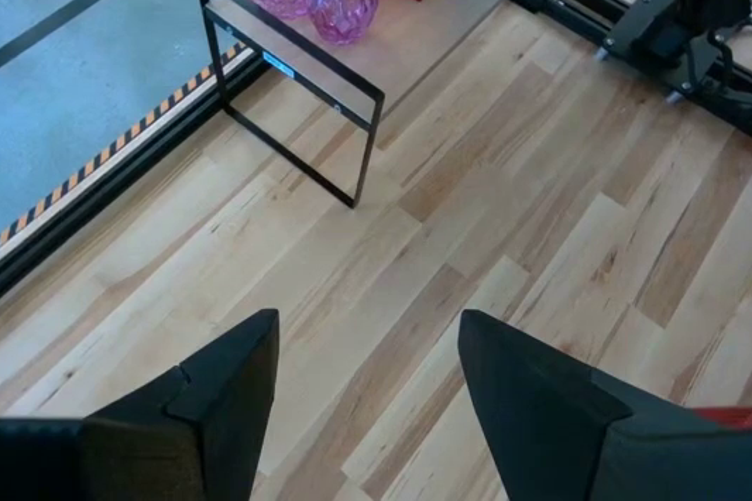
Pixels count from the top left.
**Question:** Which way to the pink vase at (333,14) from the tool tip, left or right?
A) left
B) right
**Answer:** A)

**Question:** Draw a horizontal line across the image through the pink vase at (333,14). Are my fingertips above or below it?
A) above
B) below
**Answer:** B)

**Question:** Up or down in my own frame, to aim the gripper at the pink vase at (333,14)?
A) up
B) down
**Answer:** A)

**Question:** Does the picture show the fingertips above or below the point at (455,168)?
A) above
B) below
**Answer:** B)

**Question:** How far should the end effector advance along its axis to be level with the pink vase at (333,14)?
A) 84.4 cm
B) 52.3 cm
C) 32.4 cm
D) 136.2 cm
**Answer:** C)

